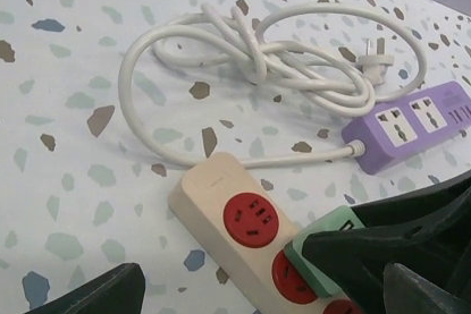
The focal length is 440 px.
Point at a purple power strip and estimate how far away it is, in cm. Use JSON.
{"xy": [401, 128], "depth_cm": 37.8}
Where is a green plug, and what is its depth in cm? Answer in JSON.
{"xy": [338, 220], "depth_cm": 23.9}
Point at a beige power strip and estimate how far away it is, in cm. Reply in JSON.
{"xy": [227, 211], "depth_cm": 26.8}
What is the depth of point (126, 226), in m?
0.267
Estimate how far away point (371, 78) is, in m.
0.406
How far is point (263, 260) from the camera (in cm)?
26.7
